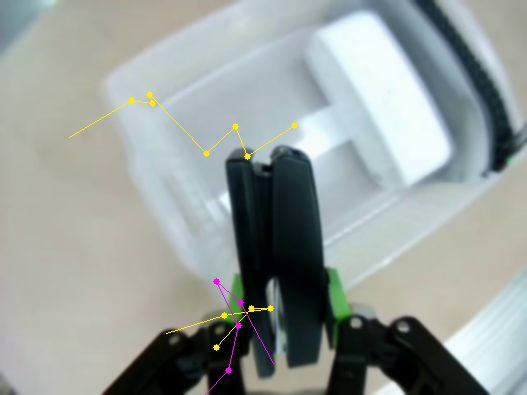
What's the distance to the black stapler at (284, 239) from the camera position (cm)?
Roughly 11.6 cm.
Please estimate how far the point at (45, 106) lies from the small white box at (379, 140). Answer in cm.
That's roughly 32.9 cm.
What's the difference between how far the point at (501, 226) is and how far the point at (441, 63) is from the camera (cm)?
The point at (501, 226) is farther by 10.1 cm.
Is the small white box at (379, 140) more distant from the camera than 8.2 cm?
yes
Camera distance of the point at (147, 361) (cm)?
Maybe 8.4 cm.
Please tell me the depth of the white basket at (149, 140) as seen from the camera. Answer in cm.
The white basket at (149, 140) sits about 20.6 cm away.
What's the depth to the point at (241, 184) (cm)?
Depth: 11.1 cm.
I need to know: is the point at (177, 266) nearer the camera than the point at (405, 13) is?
no
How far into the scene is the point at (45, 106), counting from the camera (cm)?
25.1 cm from the camera.
